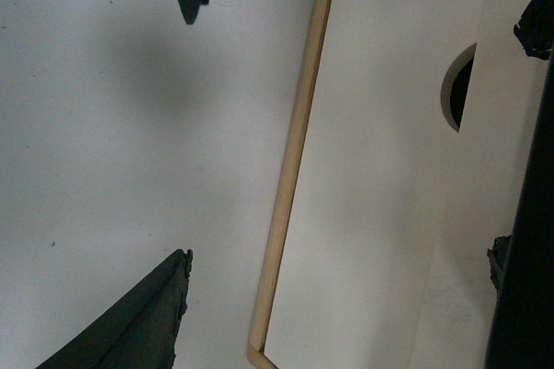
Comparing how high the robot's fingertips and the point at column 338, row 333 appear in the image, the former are higher.
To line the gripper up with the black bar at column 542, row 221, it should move 3.5cm right and 3.1cm up.
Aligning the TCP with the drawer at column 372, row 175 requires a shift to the right.
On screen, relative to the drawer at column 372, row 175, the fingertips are lower.
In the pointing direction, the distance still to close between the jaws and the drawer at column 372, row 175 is 7.3cm.
